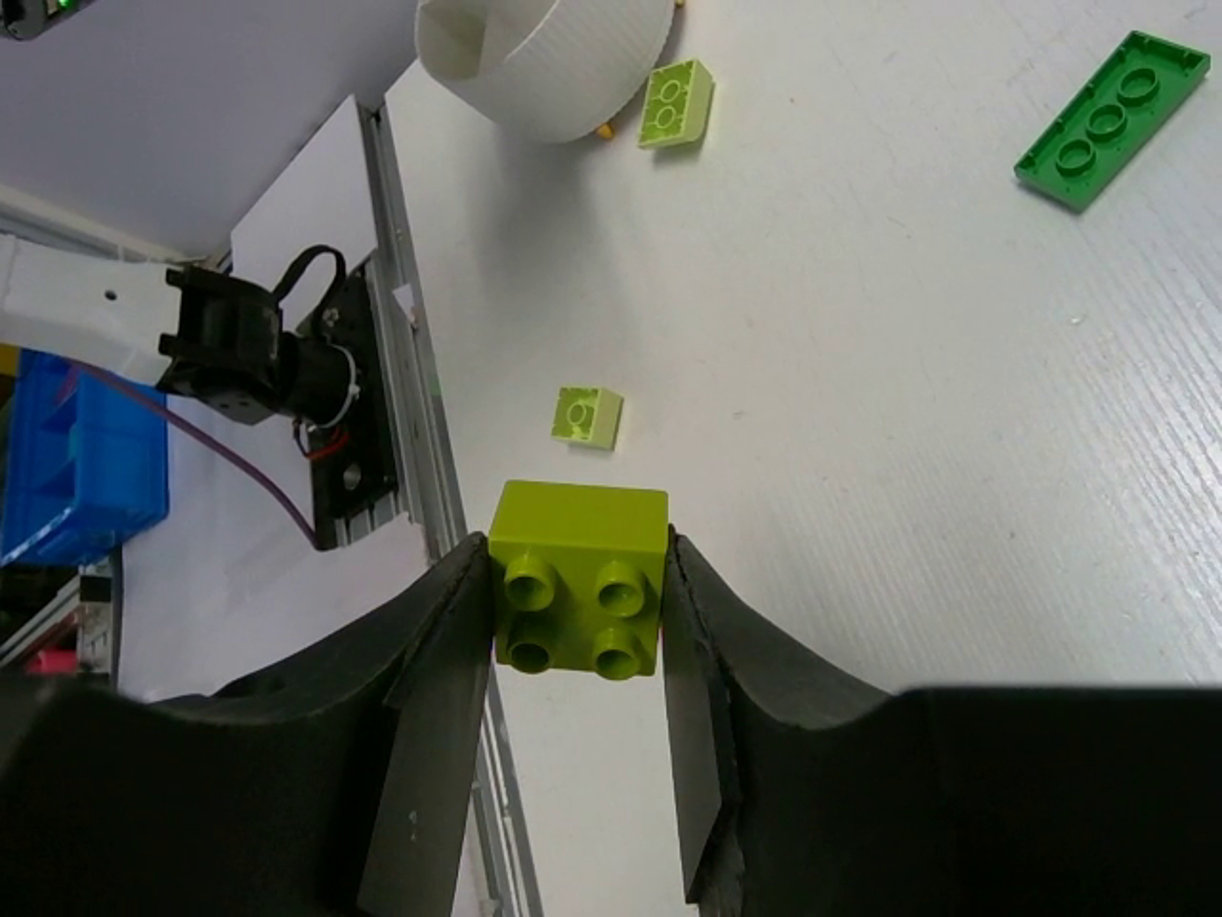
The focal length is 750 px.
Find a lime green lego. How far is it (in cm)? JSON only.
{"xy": [579, 553], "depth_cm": 13.0}
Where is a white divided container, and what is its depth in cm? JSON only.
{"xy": [548, 67], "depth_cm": 41.1}
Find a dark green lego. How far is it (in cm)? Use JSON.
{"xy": [1148, 77], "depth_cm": 29.1}
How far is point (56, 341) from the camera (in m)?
0.430
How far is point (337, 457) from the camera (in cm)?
58.2
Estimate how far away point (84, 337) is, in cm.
43.3
